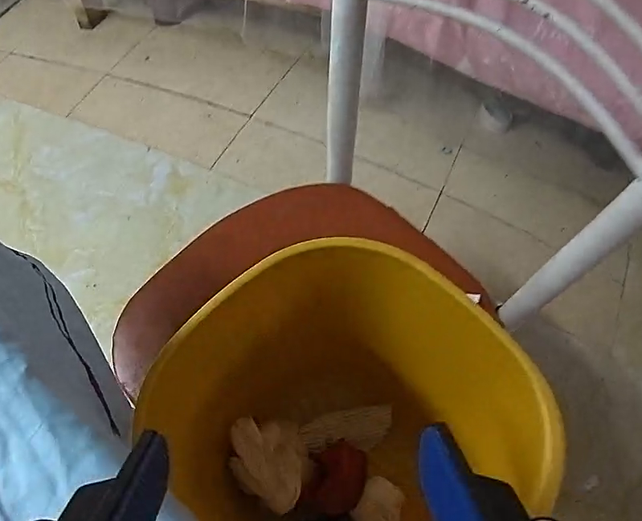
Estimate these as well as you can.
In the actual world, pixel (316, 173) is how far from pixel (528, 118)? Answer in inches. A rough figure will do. ~24 inches
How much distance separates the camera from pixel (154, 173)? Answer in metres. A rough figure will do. Roughly 1.12 metres from the viewpoint.
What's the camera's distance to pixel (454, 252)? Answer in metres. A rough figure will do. 1.04 metres from the camera.
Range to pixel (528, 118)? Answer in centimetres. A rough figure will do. 122 centimetres from the camera.
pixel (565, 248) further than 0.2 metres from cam Yes.
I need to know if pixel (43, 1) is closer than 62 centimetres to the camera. No.
